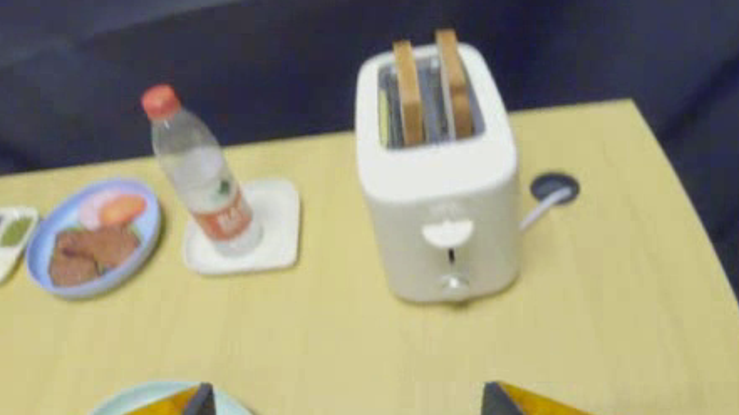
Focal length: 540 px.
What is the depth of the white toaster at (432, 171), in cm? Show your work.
Real span ≈ 11.7 cm
Endpoints: (364, 190), (517, 149)
Span in the image = √((517 − 364)² + (190 − 149)²) = 158 px
Depth = focal length × real span ÷ span in the image = 540 × 11.7 ÷ 158 = 40.0 cm
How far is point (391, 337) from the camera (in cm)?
46.2
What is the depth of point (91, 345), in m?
0.505
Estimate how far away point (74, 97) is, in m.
0.819
